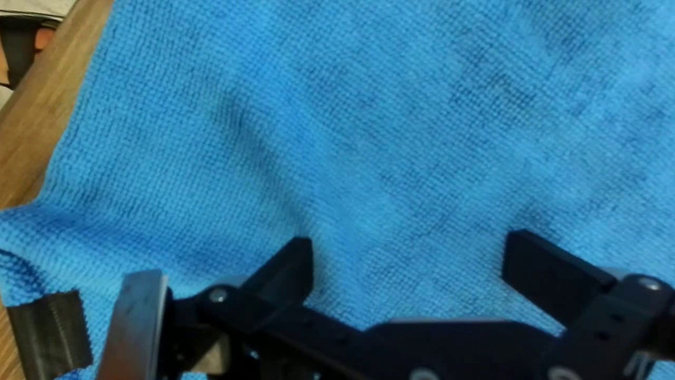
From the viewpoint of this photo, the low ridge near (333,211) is 143 millimetres away.
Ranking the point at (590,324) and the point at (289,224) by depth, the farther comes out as the point at (289,224).
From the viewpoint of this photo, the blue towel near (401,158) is 139 millimetres away.
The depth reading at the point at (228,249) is 149 millimetres.
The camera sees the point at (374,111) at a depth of 135 millimetres.
